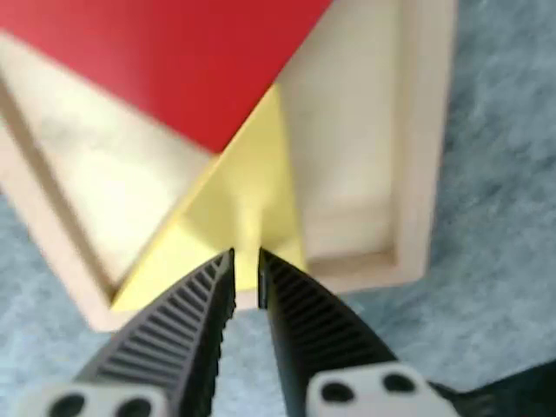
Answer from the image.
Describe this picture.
A gripper with black ridged fingers is over a shallow wooden tray holding a red piece and a yellow piece, on a mottled grey-blue surface.

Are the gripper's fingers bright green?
No, they're black.

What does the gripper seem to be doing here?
It seems to be placing or picking up flat puzzle pieces in a wooden tray.

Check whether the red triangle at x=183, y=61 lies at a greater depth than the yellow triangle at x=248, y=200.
no

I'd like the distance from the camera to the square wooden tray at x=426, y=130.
117 mm

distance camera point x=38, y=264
137 mm

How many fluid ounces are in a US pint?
16 fluid ounces.

